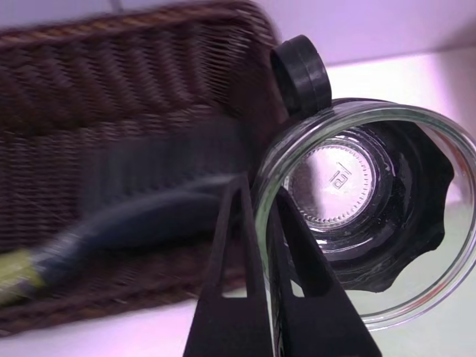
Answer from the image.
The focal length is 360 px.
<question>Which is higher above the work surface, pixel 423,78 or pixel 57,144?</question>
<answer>pixel 57,144</answer>
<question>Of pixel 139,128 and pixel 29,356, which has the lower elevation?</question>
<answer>pixel 29,356</answer>
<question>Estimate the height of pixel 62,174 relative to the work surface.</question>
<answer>2.5cm</answer>
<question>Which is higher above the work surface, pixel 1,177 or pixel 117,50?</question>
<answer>pixel 117,50</answer>
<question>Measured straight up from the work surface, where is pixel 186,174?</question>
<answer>7.5cm</answer>
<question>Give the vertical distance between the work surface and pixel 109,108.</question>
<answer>4.2cm</answer>
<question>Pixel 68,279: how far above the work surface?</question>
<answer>8.6cm</answer>
